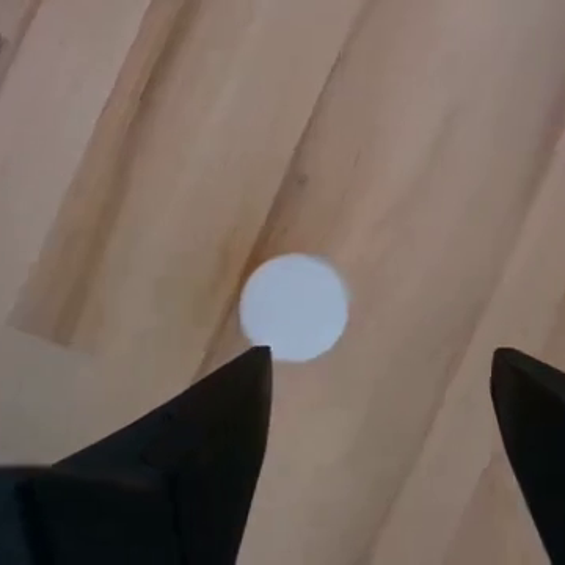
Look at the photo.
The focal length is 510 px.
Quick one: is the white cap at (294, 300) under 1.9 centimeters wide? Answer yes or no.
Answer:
No
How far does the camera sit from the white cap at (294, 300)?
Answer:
It's 20.8 centimeters away.
